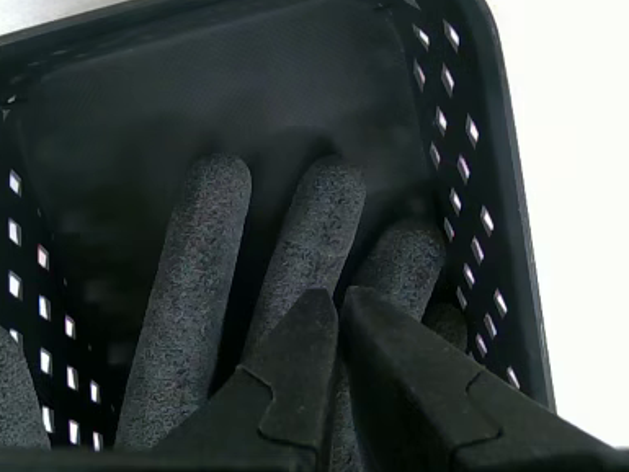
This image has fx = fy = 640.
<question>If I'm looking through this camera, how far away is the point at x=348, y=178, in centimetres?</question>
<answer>Roughly 18 cm.</answer>
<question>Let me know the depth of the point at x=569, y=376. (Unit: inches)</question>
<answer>Depth: 9 in.</answer>
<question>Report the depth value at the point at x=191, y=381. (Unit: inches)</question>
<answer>Somewhere near 6 in.</answer>
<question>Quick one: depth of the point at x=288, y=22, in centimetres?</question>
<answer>Depth: 18 cm.</answer>
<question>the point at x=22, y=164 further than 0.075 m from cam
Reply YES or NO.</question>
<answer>YES</answer>
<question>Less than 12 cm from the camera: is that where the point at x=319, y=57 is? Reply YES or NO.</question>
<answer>NO</answer>
